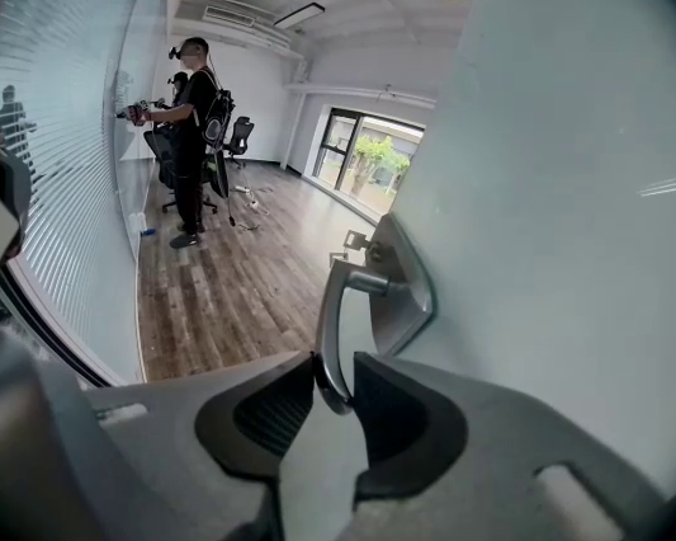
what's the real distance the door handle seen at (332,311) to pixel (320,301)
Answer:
1.40 m
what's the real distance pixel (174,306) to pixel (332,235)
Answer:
1.82 m
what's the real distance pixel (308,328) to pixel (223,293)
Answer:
0.64 m
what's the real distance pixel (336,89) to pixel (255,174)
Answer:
2.19 m
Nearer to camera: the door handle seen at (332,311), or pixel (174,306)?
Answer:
the door handle seen at (332,311)
